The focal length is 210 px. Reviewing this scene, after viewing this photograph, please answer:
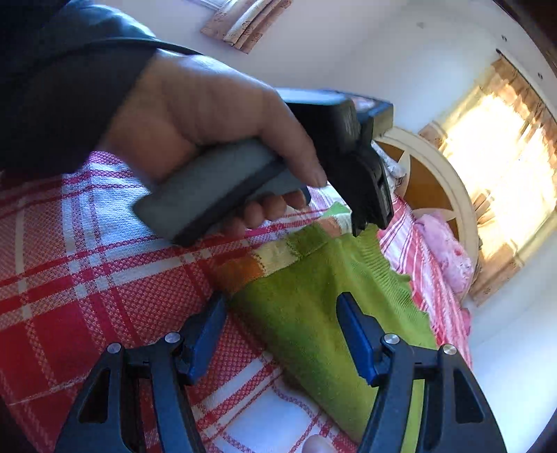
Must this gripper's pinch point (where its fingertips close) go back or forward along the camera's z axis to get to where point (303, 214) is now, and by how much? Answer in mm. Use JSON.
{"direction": "forward", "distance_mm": 122}

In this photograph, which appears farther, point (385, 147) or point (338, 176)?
point (385, 147)

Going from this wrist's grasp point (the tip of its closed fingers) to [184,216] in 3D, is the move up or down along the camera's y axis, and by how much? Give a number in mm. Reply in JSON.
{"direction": "up", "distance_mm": 48}

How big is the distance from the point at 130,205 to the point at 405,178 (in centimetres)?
174.7

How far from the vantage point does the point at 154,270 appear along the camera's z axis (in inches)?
4.01

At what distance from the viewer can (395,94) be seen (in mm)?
1327

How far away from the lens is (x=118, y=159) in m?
0.120

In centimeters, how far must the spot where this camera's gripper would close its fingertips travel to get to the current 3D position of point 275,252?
3.4

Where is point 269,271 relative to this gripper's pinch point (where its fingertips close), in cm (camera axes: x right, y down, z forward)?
(-0.8, -1.7, 0.5)

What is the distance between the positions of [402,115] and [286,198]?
186.6 cm

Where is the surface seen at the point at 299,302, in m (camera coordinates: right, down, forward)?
(0.012, 0.039, 0.130)

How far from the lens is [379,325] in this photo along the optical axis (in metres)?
0.082

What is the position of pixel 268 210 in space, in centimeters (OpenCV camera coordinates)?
(-0.8, -2.0, 14.2)

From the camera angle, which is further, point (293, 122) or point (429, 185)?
point (429, 185)

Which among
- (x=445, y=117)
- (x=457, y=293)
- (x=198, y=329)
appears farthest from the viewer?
(x=445, y=117)

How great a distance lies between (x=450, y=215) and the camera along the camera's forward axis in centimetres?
123.6

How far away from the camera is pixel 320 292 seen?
0.148 metres

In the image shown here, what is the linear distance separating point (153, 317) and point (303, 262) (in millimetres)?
109

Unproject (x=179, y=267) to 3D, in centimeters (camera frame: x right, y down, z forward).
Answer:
(-5.8, 1.6, 11.4)

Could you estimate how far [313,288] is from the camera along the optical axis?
5.79 inches

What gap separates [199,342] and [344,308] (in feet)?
0.227

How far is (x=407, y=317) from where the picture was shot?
251mm

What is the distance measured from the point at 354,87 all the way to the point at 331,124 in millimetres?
2054

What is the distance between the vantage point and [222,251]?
142mm

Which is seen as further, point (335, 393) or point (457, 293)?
point (457, 293)

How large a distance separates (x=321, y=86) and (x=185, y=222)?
2.226 metres

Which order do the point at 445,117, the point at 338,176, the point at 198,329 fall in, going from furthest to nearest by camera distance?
the point at 445,117 > the point at 338,176 > the point at 198,329
